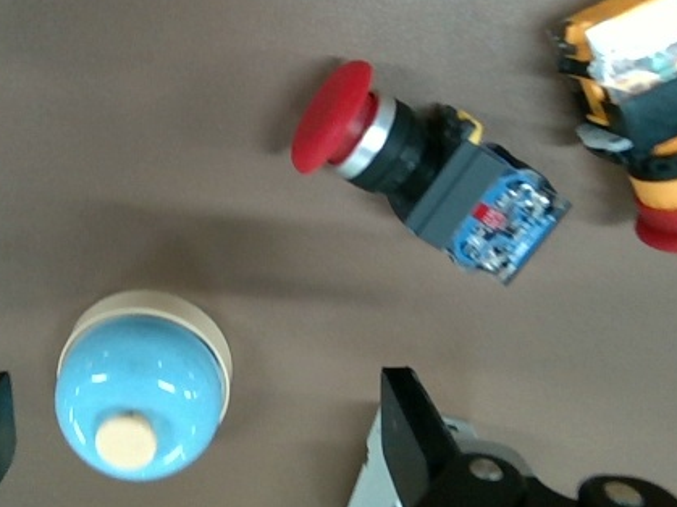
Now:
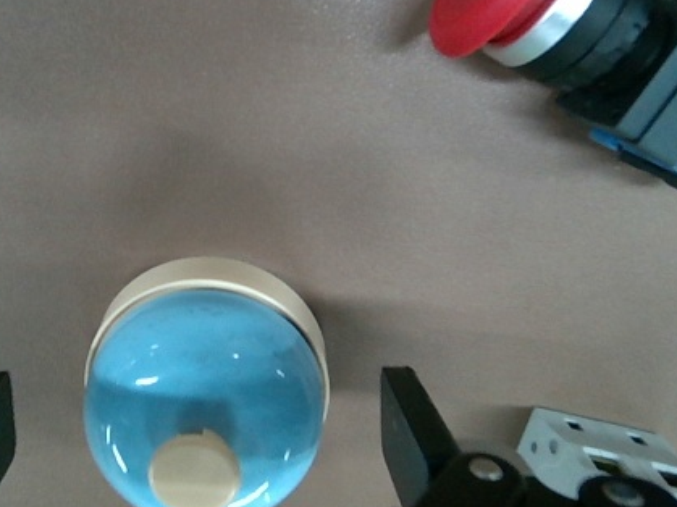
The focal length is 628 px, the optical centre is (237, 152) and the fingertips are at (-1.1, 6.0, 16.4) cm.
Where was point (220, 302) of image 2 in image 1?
[153, 327]
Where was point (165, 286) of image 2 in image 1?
[118, 311]
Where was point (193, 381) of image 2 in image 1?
[130, 380]
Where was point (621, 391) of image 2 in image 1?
[442, 391]
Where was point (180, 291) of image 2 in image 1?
[127, 316]
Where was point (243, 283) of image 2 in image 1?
[172, 312]
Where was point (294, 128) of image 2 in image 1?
[209, 204]
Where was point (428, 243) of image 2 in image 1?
[304, 283]
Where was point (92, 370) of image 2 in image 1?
[63, 367]
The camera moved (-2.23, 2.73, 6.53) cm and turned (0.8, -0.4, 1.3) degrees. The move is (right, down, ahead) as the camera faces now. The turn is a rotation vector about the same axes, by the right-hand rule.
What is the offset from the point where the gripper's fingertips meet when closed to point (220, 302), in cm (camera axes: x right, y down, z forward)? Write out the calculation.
Same point in image 1: (153, 327)
Lens distortion: small
With the camera's turn undone = (153, 327) rotated by (-0.8, 0.4, -1.3) degrees = (161, 338)
Disparity in x = 161 - 220 = -59 px
Pixels from centre = 161 - 237 = -76 px
Depth = (focal length * move right - pixels from centre * move ahead) / disparity = (628 * (-2.23) - (-76) * 6.53) / (-59) = (-1400.44 - (-496.28)) / (-59) = -904.16 / (-59) = 15.3 cm
Right of the camera = (x - centre x) * depth / focal length = (220 - 237) * 15.3 / 628 = -0.4 cm
Down from the camera = (y - centre y) * depth / focal length = (302 - 152) * 15.3 / 628 = 3.7 cm
From the fingertips = (right, down, depth) - fingertips = (-0.4, 3.7, 15.3) - (-1.1, 6.0, 16.4) = (0.7, -2.3, -1.1) cm
If I closed now, would that point be between the fingertips? no
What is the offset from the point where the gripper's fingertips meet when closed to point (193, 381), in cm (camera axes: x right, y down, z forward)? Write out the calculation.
Same point in image 1: (130, 380)
Lens distortion: small
With the camera's turn undone = (130, 380) rotated by (-0.8, 0.4, -1.3) degrees = (139, 392)
Disparity in x = 139 - 193 = -54 px
Pixels from centre = 139 - 237 = -98 px
Depth = (focal length * move right - pixels from centre * move ahead) / disparity = (628 * (-2.23) - (-98) * 6.53) / (-54) = (-1400.44 - (-639.94)) / (-54) = -760.5 / (-54) = 14.1 cm
Right of the camera = (x - centre x) * depth / focal length = (193 - 237) * 14.1 / 628 = -1.0 cm
Down from the camera = (y - centre y) * depth / focal length = (381 - 152) * 14.1 / 628 = 5.1 cm
From the fingertips = (right, down, depth) - fingertips = (-1.0, 5.1, 14.1) - (-1.1, 6.0, 16.4) = (0.1, -0.9, -2.3) cm
If I closed now, would that point be between the fingertips? maybe
